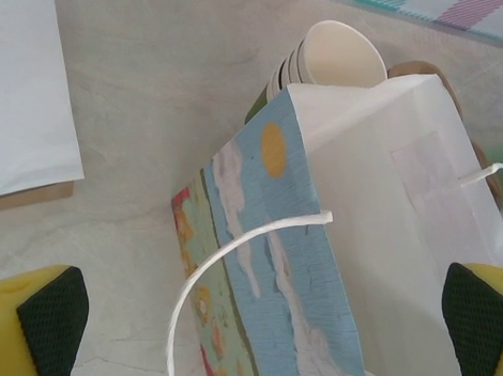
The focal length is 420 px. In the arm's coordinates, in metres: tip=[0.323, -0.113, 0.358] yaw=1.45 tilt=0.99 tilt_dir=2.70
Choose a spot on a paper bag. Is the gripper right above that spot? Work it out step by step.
Paper bag: pixel (385, 149)
Where the gripper would land: (98, 324)
Gap right in the image: about 0.149 m
Gap up in the image: about 0.107 m
Image right, in the arm's axes = (cos(yaw), sin(yaw)) = (cos(1.45), sin(1.45)) = (0.121, 0.993)
Image up, in the arm's axes = (-sin(yaw), cos(yaw)) = (-0.993, 0.121)
Move = gap right * image right + gap up * image up = 0.149 * (0.121, 0.993) + 0.107 * (-0.993, 0.121) = (-0.088, 0.161) m
Goal = tip + move = (0.323, -0.113) + (-0.088, 0.161) = (0.235, 0.048) m
Distance to move = sqrt((-0.088)^2 + 0.161^2) = 0.183 m
Lined up (within 0.02 m)? 0.183 >= 0.02, so no
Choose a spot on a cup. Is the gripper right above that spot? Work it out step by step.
Cup: pixel (335, 57)
Where the gripper would land: (98, 324)
Gap right in the image: about 0.162 m
Gap up in the image: about 0.230 m
Image right, in the arm's axes = (cos(yaw), sin(yaw)) = (cos(1.45), sin(1.45)) = (0.121, 0.993)
Image up, in the arm's axes = (-sin(yaw), cos(yaw)) = (-0.993, 0.121)
Move = gap right * image right + gap up * image up = 0.162 * (0.121, 0.993) + 0.230 * (-0.993, 0.121) = (-0.209, 0.189) m
Goal = tip + move = (0.323, -0.113) + (-0.209, 0.189) = (0.114, 0.076) m
Distance to move = sqrt((-0.209)^2 + 0.189^2) = 0.282 m
Lined up (within 0.02 m)? 0.282 >= 0.02, so no
